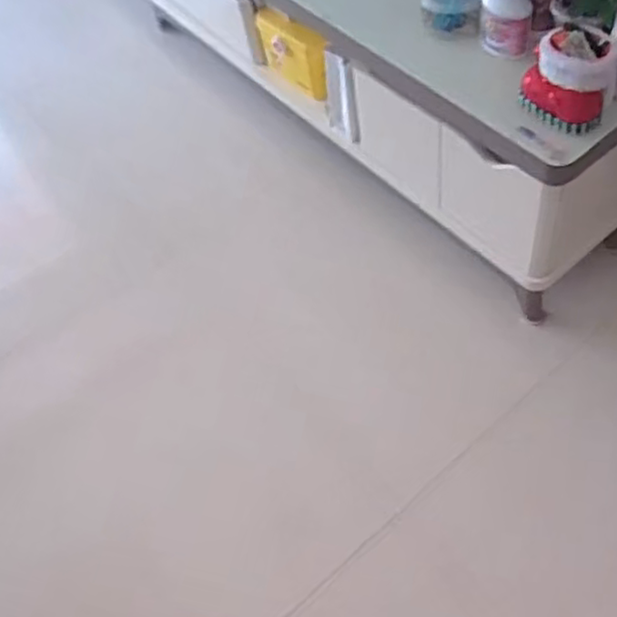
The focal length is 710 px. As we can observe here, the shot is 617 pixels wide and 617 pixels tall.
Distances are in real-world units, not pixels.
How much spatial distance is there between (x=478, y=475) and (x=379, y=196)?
682 millimetres

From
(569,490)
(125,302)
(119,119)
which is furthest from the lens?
(119,119)

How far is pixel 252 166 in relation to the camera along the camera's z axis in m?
1.787

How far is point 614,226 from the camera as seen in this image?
1.327 m

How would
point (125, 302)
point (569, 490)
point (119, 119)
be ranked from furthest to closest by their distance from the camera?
point (119, 119) → point (125, 302) → point (569, 490)

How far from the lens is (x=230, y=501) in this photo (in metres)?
1.407

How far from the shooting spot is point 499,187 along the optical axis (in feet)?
3.972

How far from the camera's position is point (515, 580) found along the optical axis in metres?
1.226

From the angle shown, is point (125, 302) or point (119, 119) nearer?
point (125, 302)

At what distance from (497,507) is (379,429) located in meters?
0.264

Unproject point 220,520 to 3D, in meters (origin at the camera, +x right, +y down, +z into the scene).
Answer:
(-0.154, 0.386, 1.384)

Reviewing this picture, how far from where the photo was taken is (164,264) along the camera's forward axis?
1.945 m

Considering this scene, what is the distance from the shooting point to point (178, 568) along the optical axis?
1.325 metres

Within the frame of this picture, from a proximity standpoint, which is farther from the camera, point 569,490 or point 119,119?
point 119,119

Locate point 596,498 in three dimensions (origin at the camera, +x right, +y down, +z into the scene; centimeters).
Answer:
(52.2, 33.5, 125.9)

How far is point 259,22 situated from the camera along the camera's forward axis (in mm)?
1580

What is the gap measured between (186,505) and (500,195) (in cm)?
82.5

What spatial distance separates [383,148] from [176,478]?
2.539 ft

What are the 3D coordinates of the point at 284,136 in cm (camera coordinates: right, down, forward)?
(-5.1, -42.1, 169.4)

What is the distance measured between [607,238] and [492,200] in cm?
29.4

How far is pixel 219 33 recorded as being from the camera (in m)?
1.751

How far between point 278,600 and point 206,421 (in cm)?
41.4
